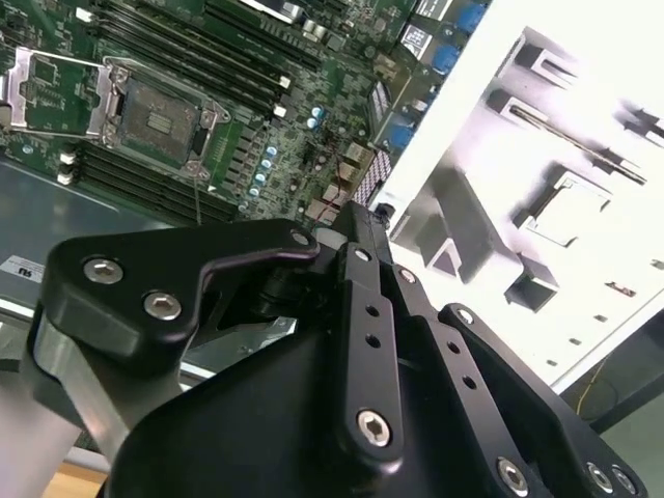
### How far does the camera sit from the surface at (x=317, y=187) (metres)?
0.362

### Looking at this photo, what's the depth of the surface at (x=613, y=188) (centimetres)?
36.2

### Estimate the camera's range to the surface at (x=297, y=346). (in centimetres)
8.4

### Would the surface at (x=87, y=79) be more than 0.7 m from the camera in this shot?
no

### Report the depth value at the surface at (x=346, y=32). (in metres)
0.295

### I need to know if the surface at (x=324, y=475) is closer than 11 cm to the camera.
yes

